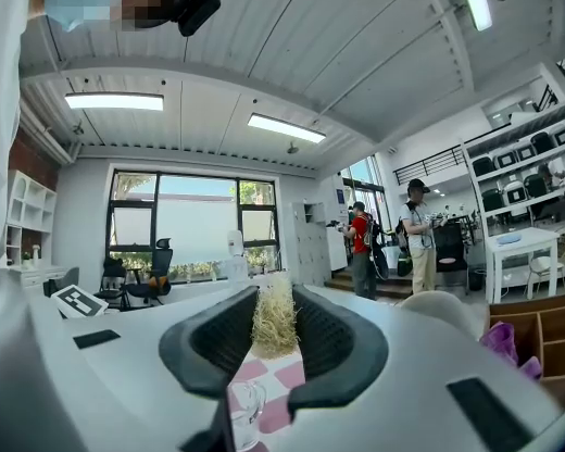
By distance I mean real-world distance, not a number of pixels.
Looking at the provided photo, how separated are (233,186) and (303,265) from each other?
2316mm

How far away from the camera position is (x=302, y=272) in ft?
10.642

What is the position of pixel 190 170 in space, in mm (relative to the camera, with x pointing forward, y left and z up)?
(2912, 1866, 1102)

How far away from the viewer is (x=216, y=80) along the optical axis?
1.224 metres

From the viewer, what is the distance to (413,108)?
1894 mm

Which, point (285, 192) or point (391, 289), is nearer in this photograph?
point (391, 289)

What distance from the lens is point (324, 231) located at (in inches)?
143.48

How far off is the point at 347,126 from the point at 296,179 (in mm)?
2050

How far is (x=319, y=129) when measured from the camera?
2576mm

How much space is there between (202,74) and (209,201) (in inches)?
96.89

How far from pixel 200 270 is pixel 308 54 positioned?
376.7cm

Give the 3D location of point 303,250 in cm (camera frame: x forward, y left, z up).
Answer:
(331.2, -42.8, -49.9)

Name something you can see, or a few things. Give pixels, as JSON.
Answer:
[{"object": "scrubber", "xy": [275, 326]}, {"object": "cup", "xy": [246, 412]}]

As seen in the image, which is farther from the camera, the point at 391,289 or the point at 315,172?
the point at 315,172

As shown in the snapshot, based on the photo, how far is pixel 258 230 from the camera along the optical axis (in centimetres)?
377.7

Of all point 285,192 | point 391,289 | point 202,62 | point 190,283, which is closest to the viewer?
point 202,62

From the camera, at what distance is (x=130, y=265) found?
238.4 centimetres

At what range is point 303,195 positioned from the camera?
4.164 m
